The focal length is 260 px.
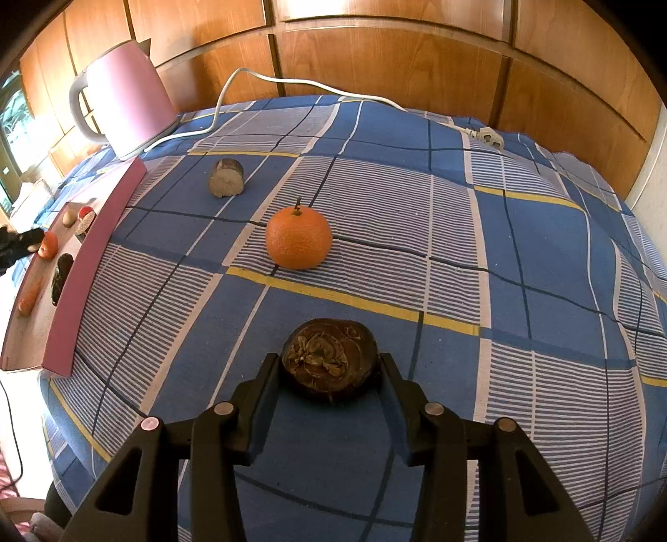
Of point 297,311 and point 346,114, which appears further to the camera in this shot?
point 346,114

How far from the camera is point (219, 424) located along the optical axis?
2.60 inches

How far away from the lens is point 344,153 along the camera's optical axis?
0.24 m

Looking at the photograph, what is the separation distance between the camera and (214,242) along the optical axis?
7.04 inches

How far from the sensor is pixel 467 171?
0.691ft

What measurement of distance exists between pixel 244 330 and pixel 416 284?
0.10 meters

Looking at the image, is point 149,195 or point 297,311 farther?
point 149,195

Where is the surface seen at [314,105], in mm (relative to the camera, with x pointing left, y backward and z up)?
(20, -316, 282)

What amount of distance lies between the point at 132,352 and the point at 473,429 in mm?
186

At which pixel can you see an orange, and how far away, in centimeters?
[298,239], 13.9 centimeters

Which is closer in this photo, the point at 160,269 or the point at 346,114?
the point at 160,269

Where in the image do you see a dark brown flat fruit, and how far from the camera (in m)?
[330,359], 0.103 m

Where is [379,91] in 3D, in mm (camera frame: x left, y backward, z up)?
(-86, -327, 335)

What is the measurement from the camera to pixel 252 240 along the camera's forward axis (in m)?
0.18

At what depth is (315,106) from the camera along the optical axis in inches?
12.35

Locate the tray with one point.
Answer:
(90, 259)

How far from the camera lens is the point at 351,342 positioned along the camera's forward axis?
10.6 cm

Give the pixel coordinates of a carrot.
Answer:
[30,297]

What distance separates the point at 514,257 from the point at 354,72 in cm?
38.3

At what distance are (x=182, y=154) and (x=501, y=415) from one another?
1.380ft

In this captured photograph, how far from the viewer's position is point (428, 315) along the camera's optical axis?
0.452 ft
